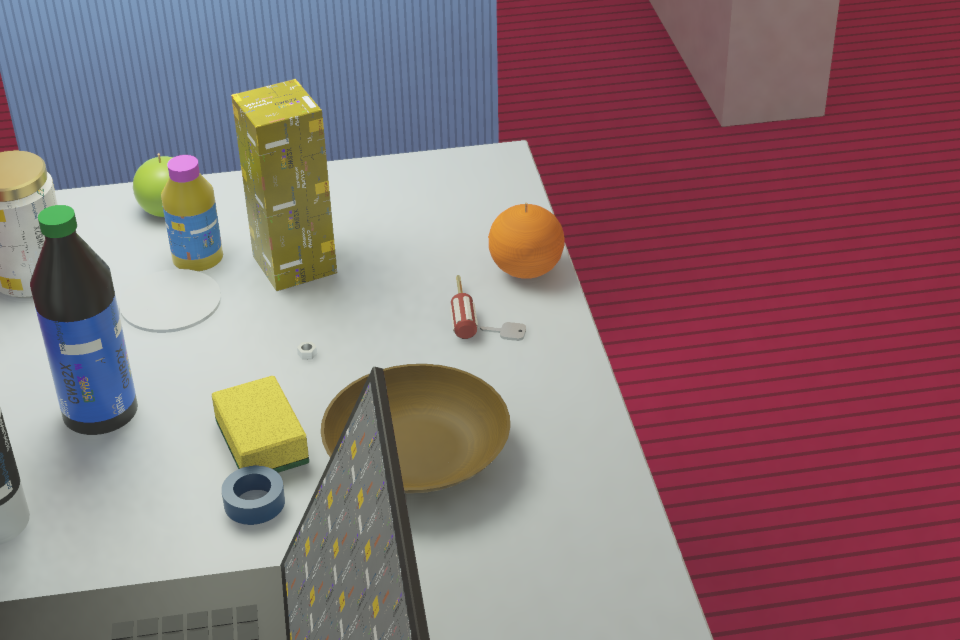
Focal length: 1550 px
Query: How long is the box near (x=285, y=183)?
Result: 0.20 m.
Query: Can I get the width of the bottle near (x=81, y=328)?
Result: 0.07 m.
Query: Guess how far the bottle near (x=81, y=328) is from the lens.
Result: 1.32 m.
